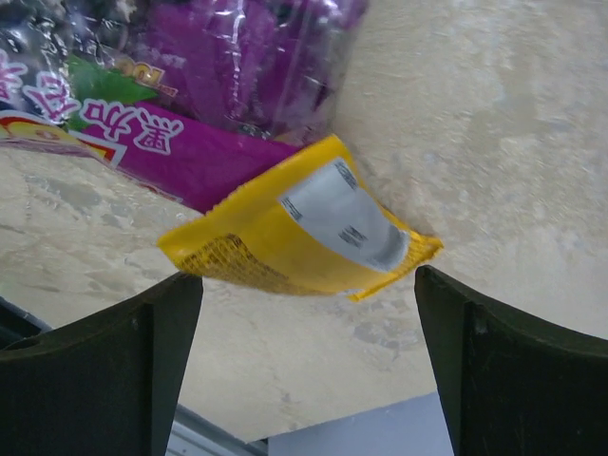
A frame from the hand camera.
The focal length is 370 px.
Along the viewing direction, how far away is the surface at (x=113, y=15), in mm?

Approximately 74 millimetres.

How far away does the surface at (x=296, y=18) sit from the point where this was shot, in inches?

Approximately 3.1 inches.

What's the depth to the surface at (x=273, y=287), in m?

Approximately 0.136 metres.

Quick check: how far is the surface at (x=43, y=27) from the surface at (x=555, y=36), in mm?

Approximately 159 millimetres.

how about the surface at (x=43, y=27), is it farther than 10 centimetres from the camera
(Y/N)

N.

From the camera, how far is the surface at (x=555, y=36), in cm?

Approximately 13.6 centimetres.

